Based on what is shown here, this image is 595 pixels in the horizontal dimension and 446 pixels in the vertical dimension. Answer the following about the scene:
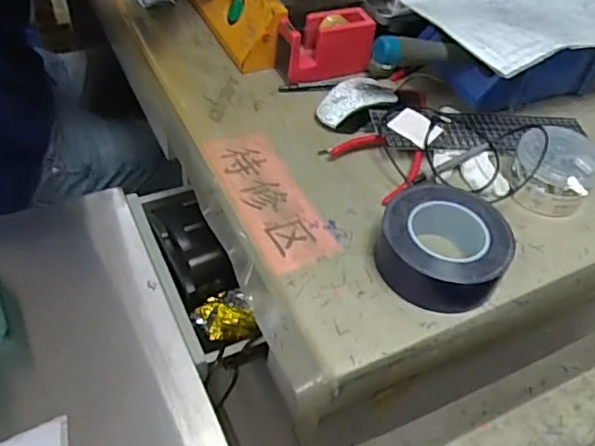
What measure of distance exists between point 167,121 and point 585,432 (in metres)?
0.599

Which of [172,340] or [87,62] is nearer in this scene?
[172,340]

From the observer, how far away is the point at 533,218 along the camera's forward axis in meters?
0.663

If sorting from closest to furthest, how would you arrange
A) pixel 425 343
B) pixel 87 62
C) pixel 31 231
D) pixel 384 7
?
pixel 425 343 → pixel 31 231 → pixel 384 7 → pixel 87 62

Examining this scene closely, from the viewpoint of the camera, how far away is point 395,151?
0.719 meters

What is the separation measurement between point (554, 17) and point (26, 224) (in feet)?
2.406

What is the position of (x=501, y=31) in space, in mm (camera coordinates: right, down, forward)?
(252, -237, 695)

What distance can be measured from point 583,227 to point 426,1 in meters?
0.360

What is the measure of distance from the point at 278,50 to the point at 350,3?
124 mm

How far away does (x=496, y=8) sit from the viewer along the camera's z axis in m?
0.758

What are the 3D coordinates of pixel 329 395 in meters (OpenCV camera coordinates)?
(0.028, 0.154, 0.507)

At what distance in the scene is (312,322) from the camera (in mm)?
537

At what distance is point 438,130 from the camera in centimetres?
72.4

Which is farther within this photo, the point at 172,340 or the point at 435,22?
the point at 435,22

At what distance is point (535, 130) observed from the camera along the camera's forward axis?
0.683m

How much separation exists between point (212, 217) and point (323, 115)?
20.4 centimetres

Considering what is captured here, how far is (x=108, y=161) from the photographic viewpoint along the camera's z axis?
100.3 cm

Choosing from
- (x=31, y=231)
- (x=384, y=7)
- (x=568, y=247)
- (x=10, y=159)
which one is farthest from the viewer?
(x=10, y=159)

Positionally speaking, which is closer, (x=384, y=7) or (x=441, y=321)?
(x=441, y=321)

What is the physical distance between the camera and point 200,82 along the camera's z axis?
774 mm

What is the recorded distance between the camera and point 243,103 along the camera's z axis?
2.482 feet

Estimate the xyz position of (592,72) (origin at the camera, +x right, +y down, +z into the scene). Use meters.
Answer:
(0.430, -0.219, 0.818)

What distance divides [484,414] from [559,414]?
69 millimetres
